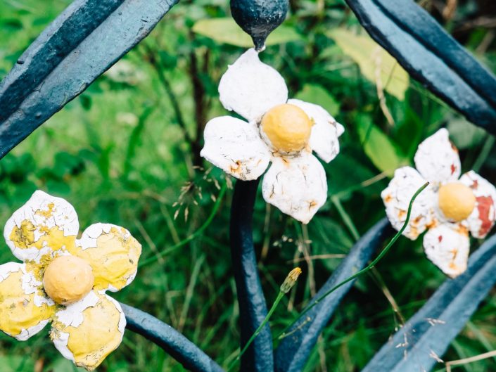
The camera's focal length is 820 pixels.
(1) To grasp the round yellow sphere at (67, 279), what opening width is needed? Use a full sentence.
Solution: The estimated width of the round yellow sphere at (67, 279) is 2.6 cm.
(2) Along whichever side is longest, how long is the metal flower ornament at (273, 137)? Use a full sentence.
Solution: The physical length of the metal flower ornament at (273, 137) comes to roughly 9.3 cm.
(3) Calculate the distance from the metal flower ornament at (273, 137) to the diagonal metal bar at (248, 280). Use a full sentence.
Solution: The distance separating the metal flower ornament at (273, 137) and the diagonal metal bar at (248, 280) is roughly 9.2 cm.
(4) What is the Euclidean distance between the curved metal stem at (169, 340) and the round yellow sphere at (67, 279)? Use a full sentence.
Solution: The distance from the curved metal stem at (169, 340) to the round yellow sphere at (67, 279) is 7.4 cm.
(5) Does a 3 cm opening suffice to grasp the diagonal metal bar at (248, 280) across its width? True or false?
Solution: True
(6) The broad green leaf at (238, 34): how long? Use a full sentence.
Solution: The object referred to as the broad green leaf at (238, 34) is roughly 9.2 cm long.
